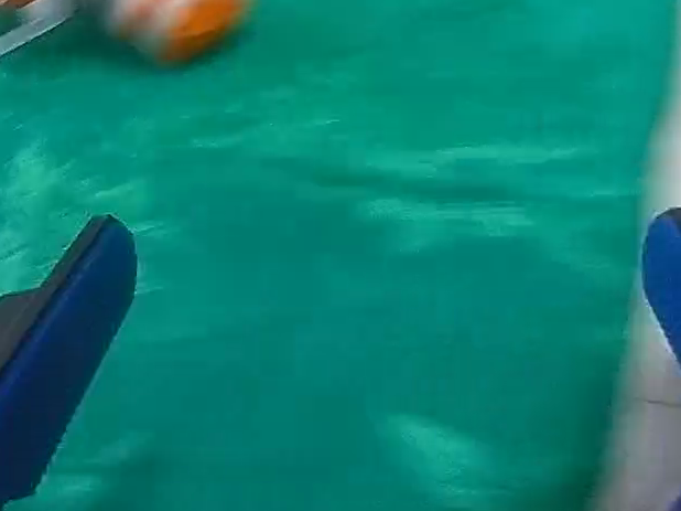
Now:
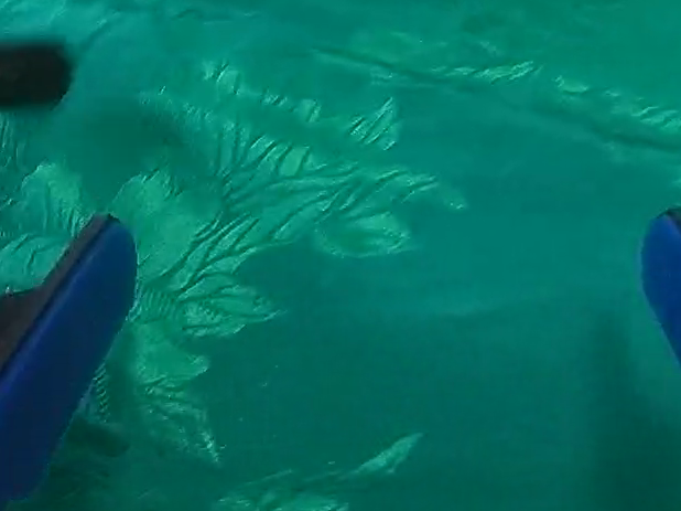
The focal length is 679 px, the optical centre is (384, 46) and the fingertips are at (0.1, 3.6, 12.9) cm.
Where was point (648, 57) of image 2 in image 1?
[375, 102]
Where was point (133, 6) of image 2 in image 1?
out of view
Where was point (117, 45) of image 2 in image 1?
out of view
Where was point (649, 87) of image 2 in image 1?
[371, 129]
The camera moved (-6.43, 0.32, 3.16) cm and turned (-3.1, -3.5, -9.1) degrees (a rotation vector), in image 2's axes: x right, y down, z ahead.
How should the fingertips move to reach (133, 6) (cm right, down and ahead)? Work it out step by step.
Same point in image 1: out of view, so can't triangulate
Depth by eye ≈ 19.9 cm
Right of the camera ≈ -7.7 cm
Down from the camera ≈ -1.3 cm
From the fingertips = (right, down, depth) - fingertips = (-7.7, -1.3, 19.9) - (0.1, 3.6, 12.9) = (-7.8, -4.9, 7.0) cm
If I closed now, would that point be between the fingertips? no
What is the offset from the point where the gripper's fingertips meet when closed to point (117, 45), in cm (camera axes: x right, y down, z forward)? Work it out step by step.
Same point in image 1: out of view, so can't triangulate
Depth by eye ≈ 18.6 cm
Right of the camera ≈ -7.8 cm
Down from the camera ≈ 0.0 cm
From the fingertips = (right, down, depth) - fingertips = (-7.8, 0.0, 18.6) - (0.1, 3.6, 12.9) = (-7.9, -3.6, 5.7) cm
If I closed now, would that point be between the fingertips? no
